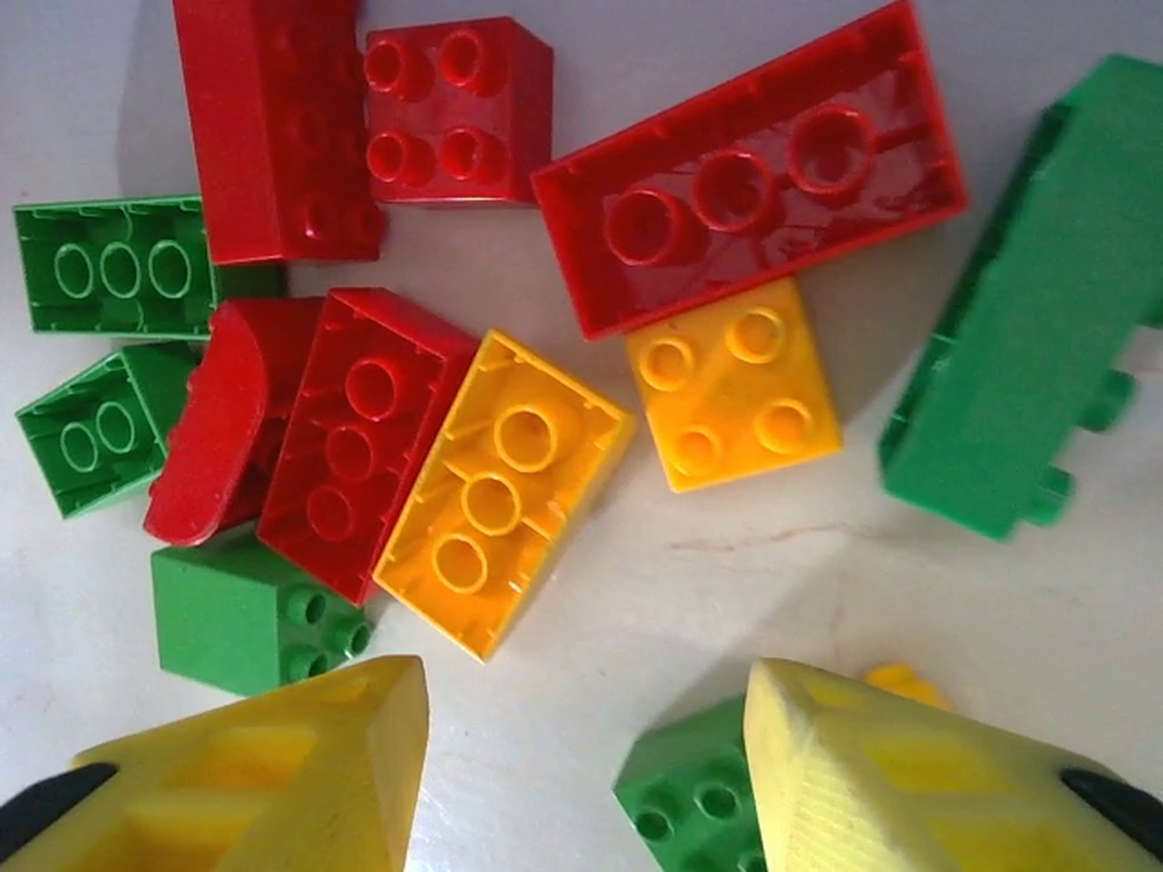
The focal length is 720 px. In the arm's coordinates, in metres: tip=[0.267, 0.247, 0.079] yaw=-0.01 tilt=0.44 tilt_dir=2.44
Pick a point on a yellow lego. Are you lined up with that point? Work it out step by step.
Yellow lego: pixel (531, 444)
Going straight down, the gripper lands at: (690, 539)
Gap right in the image ≈ -0.028 m
Gap up in the image ≈ 0.023 m
Image right, in the arm's axes = (cos(yaw), sin(yaw)) = (cos(-0.01), sin(-0.01)) = (1.000, -0.010)
Image up, in the arm's axes = (-sin(yaw), cos(yaw)) = (0.010, 1.000)
Move = gap right × image right + gap up × image up = -0.028 × (1.000, -0.010) + 0.023 × (0.010, 1.000) = (-0.028, 0.023) m
New position = tip + move = (0.267, 0.247) + (-0.028, 0.023) = (0.239, 0.270) m
Distance to move = √((-0.028)² + 0.023²) = 0.036 m
Lined up (within 0.02 m)? 0.036 ≥ 0.02, so no
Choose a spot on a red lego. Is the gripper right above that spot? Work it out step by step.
Red lego: pixel (813, 158)
Going straight down, the gripper lands at: (690, 539)
Gap right in the image ≈ 0.021 m
Gap up in the image ≈ 0.072 m
Image right, in the arm's axes = (cos(yaw), sin(yaw)) = (cos(-0.01), sin(-0.01)) = (1.000, -0.010)
Image up, in the arm's axes = (-sin(yaw), cos(yaw)) = (0.010, 1.000)
Move = gap right × image right + gap up × image up = 0.021 × (1.000, -0.010) + 0.072 × (0.010, 1.000) = (0.022, 0.072) m
New position = tip + move = (0.267, 0.247) + (0.022, 0.072) = (0.289, 0.319) m
Distance to move = √(0.022² + 0.072²) = 0.075 m
Lined up (within 0.02 m)? 0.075 ≥ 0.02, so no
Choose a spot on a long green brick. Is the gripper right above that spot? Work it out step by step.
Long green brick: pixel (115, 267)
Going straight down, the gripper lands at: (690, 539)
Gap right in the image ≈ -0.137 m
Gap up in the image ≈ 0.059 m
Image right, in the arm's axes = (cos(yaw), sin(yaw)) = (cos(-0.01), sin(-0.01)) = (1.000, -0.010)
Image up, in the arm's axes = (-sin(yaw), cos(yaw)) = (0.010, 1.000)
Move = gap right × image right + gap up × image up = -0.137 × (1.000, -0.010) + 0.059 × (0.010, 1.000) = (-0.136, 0.060) m
New position = tip + move = (0.267, 0.247) + (-0.136, 0.060) = (0.131, 0.307) m
Distance to move = √((-0.136)² + 0.060²) = 0.149 m
Lined up (within 0.02 m)? 0.149 ≥ 0.02, so no
